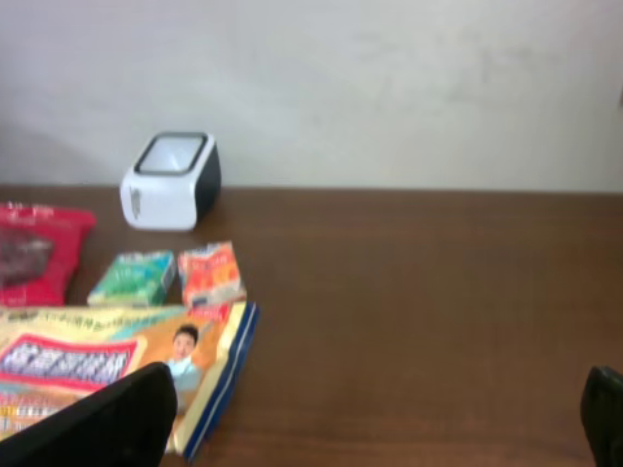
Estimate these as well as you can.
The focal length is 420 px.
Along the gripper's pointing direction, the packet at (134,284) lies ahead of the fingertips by 9.5 inches.
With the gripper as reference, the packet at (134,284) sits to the left.
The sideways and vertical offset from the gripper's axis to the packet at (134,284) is 8.4 inches to the left and 4.9 inches down.
